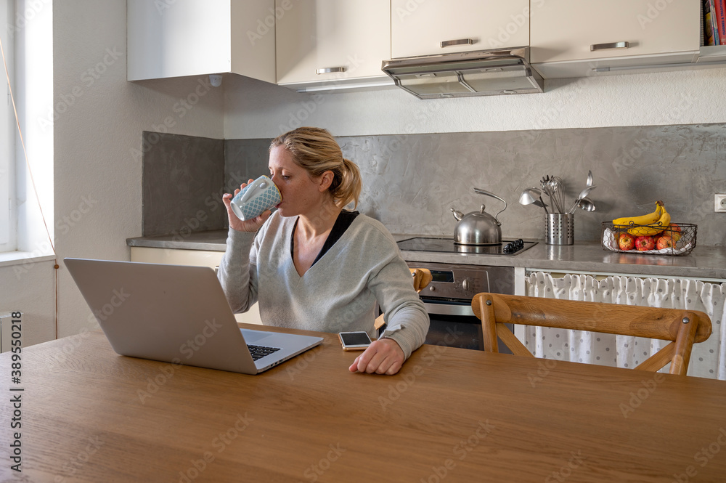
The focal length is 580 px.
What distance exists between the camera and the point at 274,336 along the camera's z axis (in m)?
1.17

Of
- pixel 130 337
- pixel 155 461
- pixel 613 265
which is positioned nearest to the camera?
pixel 155 461

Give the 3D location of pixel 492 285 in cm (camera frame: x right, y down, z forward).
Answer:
(46, 16, 209)

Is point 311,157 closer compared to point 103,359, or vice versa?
point 103,359

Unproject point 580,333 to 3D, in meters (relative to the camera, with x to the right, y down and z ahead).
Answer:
(0.76, 0.32, 2.04)

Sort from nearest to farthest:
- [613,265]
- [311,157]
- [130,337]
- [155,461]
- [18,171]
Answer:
[155,461] < [130,337] < [311,157] < [613,265] < [18,171]

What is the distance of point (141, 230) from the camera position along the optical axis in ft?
9.07

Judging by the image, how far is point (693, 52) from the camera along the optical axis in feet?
6.75

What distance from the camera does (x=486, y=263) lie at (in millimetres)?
2086

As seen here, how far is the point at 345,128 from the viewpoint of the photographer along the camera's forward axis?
297 cm

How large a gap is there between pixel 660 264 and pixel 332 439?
154 cm

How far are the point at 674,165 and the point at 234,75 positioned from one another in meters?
2.05

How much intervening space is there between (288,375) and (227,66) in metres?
1.85

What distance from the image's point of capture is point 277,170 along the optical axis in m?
1.42

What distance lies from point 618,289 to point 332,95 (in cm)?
171

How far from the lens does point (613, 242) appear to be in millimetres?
2174

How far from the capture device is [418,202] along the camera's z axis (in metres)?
2.84

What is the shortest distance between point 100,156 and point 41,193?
29 centimetres

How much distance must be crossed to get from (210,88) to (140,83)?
0.50 meters

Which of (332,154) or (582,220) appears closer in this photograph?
(332,154)

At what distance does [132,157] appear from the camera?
2686 millimetres

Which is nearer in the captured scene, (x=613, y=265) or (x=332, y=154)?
(x=332, y=154)

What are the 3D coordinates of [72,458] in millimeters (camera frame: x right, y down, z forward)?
(-333, 249, 670)
